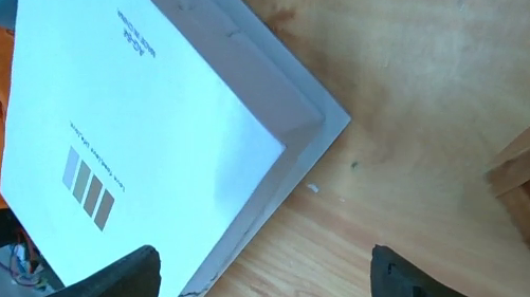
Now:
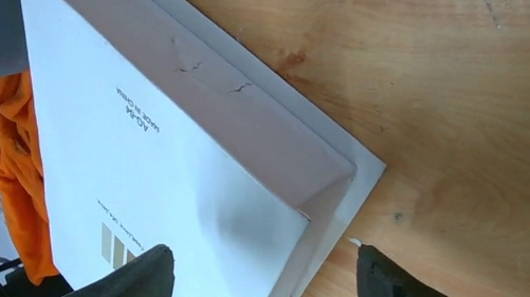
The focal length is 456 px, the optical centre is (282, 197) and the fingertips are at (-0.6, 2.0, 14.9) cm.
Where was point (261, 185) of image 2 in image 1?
[249, 113]
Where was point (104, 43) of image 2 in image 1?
out of view
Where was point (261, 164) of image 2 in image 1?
[250, 96]
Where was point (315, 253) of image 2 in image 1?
[277, 191]
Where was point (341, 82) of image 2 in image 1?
[323, 40]
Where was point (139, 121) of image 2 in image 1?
[135, 45]
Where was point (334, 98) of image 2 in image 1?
[315, 54]
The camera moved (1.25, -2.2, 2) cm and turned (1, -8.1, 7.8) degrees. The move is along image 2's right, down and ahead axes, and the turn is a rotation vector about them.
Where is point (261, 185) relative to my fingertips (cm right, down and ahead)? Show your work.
Same point in image 1: (249, 113)
Lens distortion: small
Without the rotation = (249, 113) rotated by (-1, 8.1, -7.8) degrees = (303, 122)
Shift in y = 122 - 185 = -63 px
Pixels from centre = 122 - 197 = -75 px
Depth = (focal length * move down - pixels from centre * move ahead) / shift = (456 * (-2.2) - (-75) * 2) / (-63) = (-1003.2 - (-150)) / (-63) = -853.2 / (-63) = 13.5 cm
Right of the camera = (x - centre x) * depth / focal length = (261 - 282) * 13.5 / 456 = -0.6 cm
Down from the camera = (y - centre y) * depth / focal length = (185 - 197) * 13.5 / 456 = -0.4 cm
From the fingertips = (right, down, depth) - fingertips = (-0.6, -0.4, 13.5) - (-0.6, 2.0, 14.9) = (0.0, -2.4, -1.4) cm
Would the fingertips close on that exact spot? no
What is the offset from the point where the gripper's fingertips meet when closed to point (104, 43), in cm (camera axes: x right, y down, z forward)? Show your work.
Same point in image 1: out of view, so can't triangulate
Depth by eye: about 15.7 cm
Right of the camera = (x - centre x) * depth / focal length = (104 - 282) * 15.7 / 456 = -6.1 cm
Down from the camera = (y - centre y) * depth / focal length = (43 - 197) * 15.7 / 456 = -5.3 cm
From the fingertips = (right, down, depth) - fingertips = (-6.1, -5.3, 15.7) - (-0.6, 2.0, 14.9) = (-5.5, -7.3, 0.8) cm
Would the fingertips close on that exact spot? no
